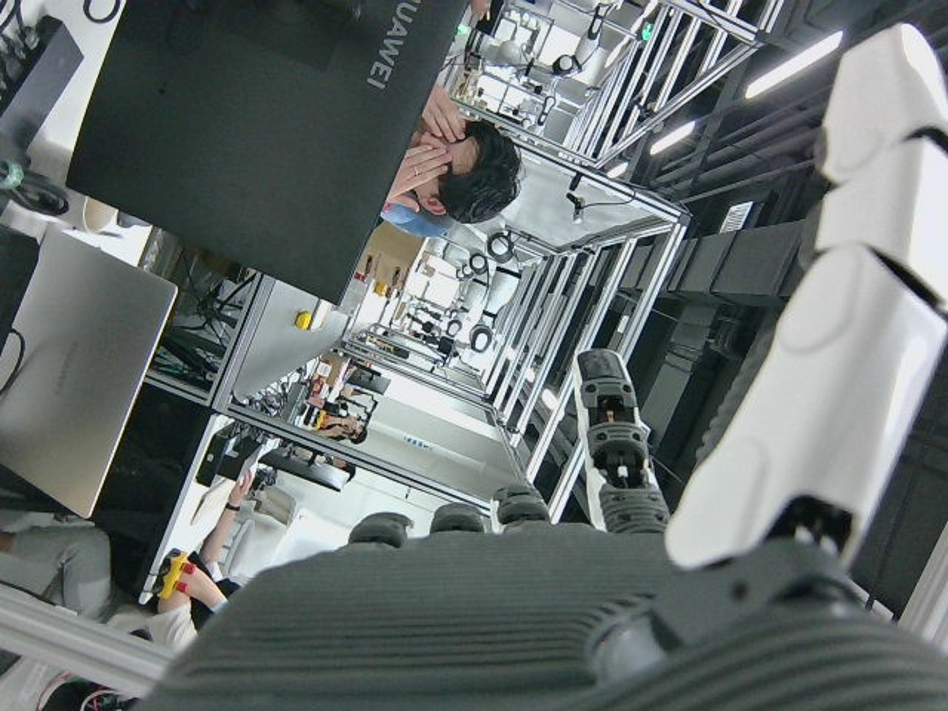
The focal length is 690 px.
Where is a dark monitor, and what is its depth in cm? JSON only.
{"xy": [259, 132], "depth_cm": 68.1}
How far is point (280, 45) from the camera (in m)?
0.672
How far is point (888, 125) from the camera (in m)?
0.091
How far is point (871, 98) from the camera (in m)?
0.095
